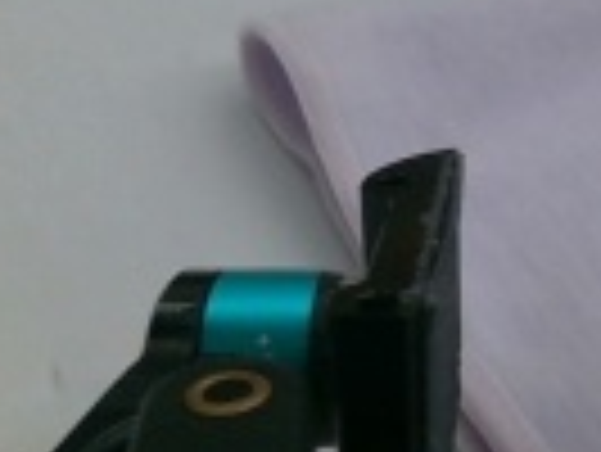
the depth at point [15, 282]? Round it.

16cm

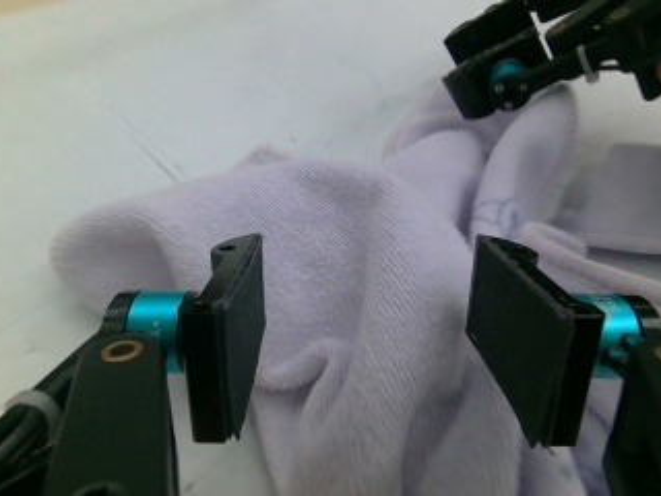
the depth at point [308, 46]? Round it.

30cm

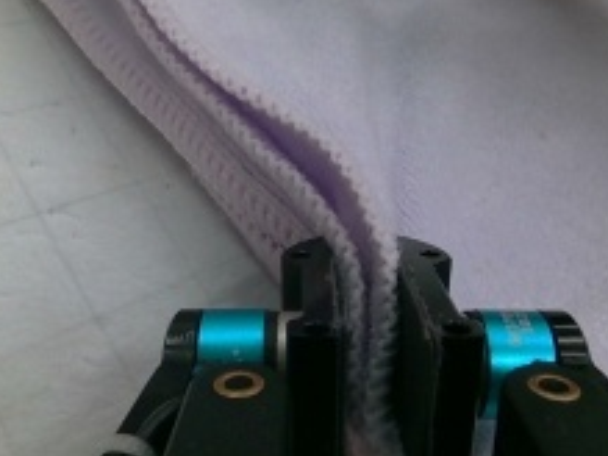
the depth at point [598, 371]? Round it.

8cm

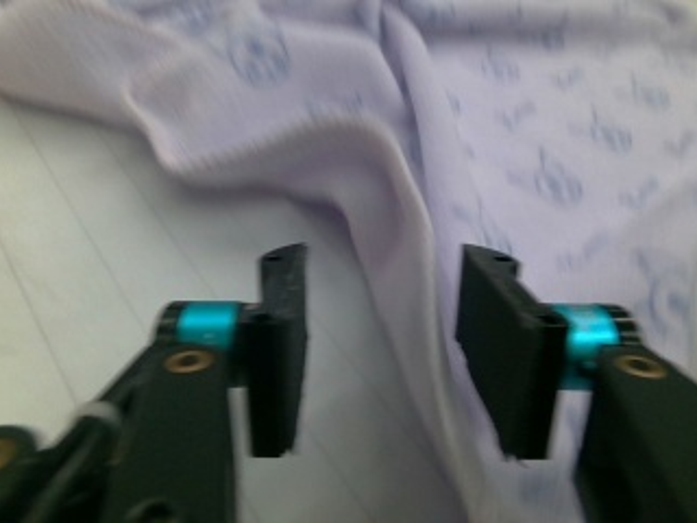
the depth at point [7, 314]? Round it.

11cm

